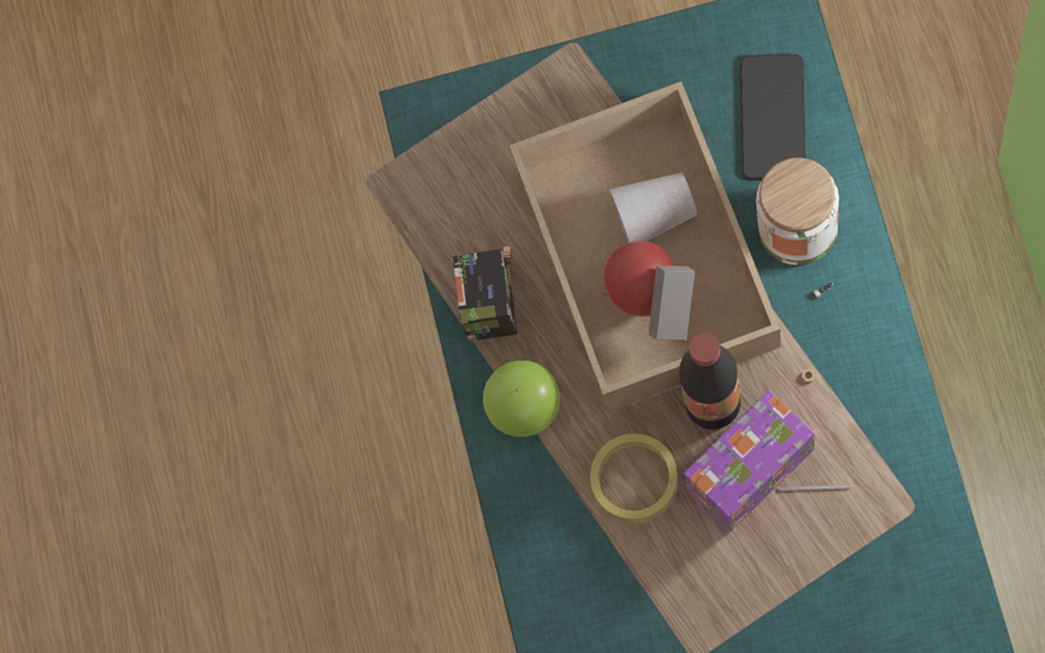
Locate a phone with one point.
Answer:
(771,112)

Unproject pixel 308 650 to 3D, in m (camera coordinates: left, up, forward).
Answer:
(0.303, -0.458, 3.742)

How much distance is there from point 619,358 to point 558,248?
0.144m

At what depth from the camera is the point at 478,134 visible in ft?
9.755

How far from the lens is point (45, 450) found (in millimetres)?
3863

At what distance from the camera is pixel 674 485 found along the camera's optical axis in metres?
2.818

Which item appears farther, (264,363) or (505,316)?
(264,363)

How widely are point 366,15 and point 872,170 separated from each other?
79.7 cm

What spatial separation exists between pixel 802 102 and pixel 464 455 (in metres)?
1.040

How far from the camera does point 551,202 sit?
2940mm

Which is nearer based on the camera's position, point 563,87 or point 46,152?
point 563,87

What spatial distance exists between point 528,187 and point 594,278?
129mm

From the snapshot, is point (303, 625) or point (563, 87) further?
point (303, 625)

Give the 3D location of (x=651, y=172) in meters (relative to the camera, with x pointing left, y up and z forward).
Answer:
(-0.144, 0.171, 2.936)

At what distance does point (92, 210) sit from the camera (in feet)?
12.977

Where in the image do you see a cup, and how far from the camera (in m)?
(653,206), 2.858 m

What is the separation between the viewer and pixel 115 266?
3.927 meters

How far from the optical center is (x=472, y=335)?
9.478 feet

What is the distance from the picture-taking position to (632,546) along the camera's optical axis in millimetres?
2829
